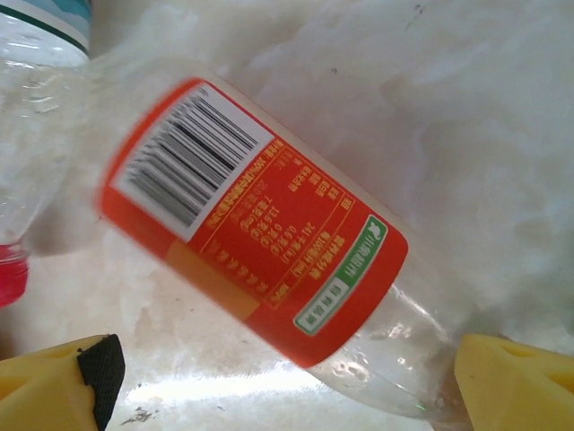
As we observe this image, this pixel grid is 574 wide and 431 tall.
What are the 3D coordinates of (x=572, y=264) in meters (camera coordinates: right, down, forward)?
(0.110, 0.017, 0.135)

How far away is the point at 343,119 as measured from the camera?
142mm

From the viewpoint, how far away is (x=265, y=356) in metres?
0.15

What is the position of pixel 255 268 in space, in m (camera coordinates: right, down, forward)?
(-0.008, 0.012, 0.087)

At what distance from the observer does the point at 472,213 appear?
0.14 m

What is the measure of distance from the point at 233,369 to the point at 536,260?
0.13m

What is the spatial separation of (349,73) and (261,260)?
93mm

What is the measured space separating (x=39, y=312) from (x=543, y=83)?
23.9 centimetres

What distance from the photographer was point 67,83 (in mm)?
157

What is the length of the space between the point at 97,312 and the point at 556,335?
196mm

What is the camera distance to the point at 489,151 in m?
0.14

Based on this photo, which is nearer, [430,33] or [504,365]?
[504,365]

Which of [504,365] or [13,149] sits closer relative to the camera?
[504,365]

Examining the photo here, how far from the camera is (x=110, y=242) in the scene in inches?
6.31

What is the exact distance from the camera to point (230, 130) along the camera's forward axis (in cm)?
8.8

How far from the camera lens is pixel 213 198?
0.285 ft

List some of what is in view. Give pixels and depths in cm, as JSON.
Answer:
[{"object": "orange-red label", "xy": [256, 225], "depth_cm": 8.6}]

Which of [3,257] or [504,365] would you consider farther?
[3,257]
